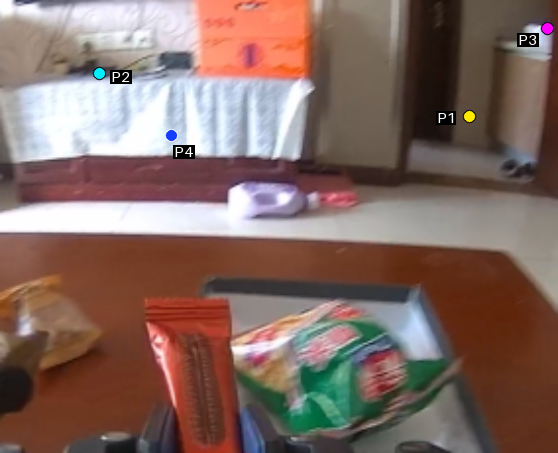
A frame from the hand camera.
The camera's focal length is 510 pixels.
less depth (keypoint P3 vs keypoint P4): keypoint P4
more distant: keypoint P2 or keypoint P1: keypoint P1
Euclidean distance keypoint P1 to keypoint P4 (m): 2.7
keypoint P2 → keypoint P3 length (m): 2.7
